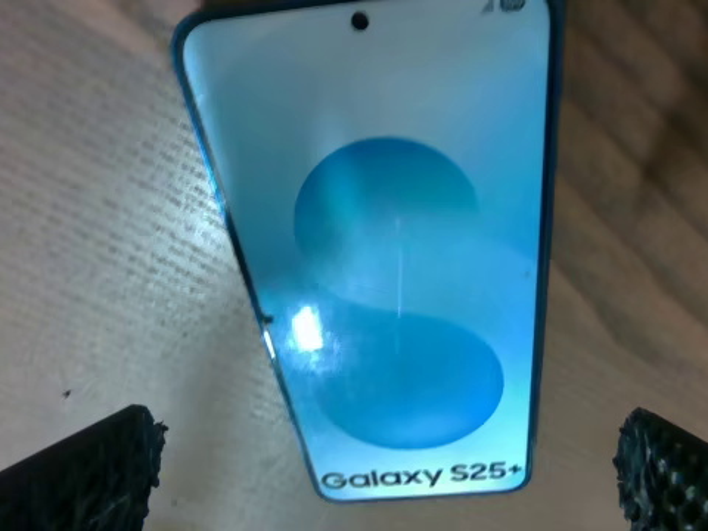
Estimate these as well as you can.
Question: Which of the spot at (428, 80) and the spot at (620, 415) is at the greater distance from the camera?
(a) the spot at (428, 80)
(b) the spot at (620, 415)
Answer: (b) the spot at (620, 415)

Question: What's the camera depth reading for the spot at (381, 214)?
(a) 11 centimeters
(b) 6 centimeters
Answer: (a) 11 centimeters

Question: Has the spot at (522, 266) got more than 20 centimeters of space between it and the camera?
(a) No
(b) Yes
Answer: (a) No

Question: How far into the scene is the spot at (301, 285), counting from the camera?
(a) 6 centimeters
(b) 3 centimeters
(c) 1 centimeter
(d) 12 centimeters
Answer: (d) 12 centimeters

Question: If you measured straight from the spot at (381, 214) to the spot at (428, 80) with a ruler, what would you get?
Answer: 3 centimeters

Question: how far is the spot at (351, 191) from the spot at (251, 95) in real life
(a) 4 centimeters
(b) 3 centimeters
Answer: (b) 3 centimeters

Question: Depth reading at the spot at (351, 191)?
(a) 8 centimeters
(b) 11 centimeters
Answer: (b) 11 centimeters

